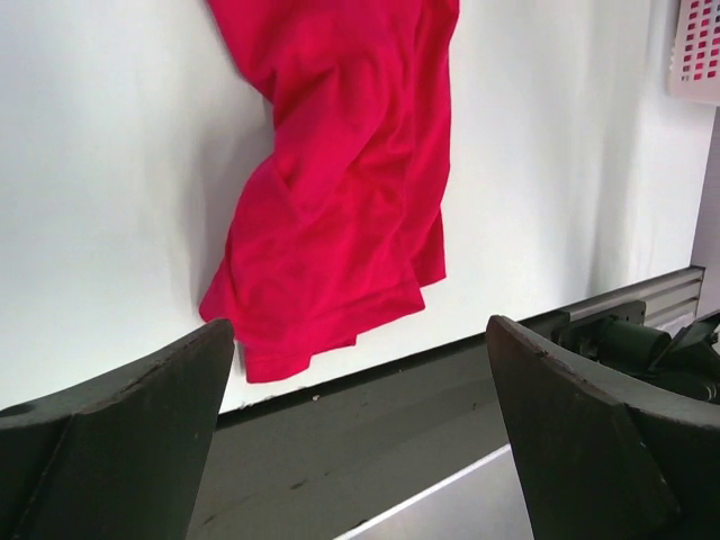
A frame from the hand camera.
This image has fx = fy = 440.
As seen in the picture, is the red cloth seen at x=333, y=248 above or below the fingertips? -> above
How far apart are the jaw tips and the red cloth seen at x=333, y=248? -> approx. 11.7 cm
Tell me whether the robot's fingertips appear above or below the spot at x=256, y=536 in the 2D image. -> above
